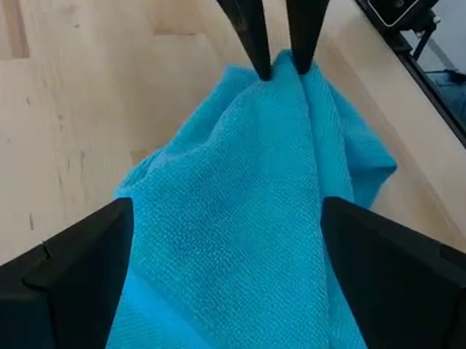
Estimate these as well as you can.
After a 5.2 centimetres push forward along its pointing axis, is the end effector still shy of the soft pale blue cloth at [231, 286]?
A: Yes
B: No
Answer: B: No
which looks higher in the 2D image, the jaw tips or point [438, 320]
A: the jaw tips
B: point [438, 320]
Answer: A: the jaw tips
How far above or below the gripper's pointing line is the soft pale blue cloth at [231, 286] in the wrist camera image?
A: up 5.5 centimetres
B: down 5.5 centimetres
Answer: B: down 5.5 centimetres
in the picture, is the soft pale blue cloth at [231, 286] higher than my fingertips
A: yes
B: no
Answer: B: no
